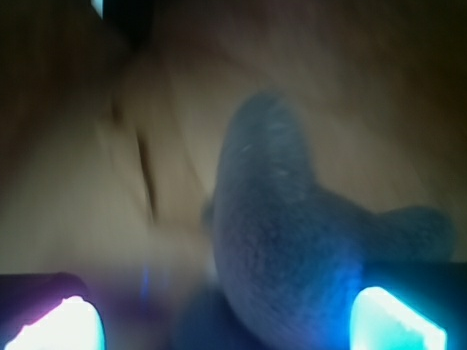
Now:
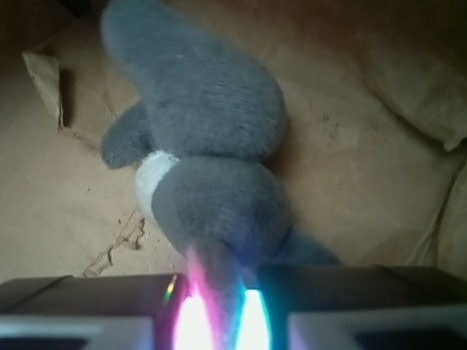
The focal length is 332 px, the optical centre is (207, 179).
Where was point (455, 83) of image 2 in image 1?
out of view
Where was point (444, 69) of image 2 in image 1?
out of view
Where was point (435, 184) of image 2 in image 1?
out of view
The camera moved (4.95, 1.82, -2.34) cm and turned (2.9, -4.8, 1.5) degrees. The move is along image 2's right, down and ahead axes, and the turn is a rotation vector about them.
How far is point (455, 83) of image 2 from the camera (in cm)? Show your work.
Match in image 1: out of view, so can't triangulate
Estimated depth ≈ 8.7 cm
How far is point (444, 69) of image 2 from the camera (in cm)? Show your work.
Match in image 1: out of view, so can't triangulate
Estimated depth ≈ 8.8 cm
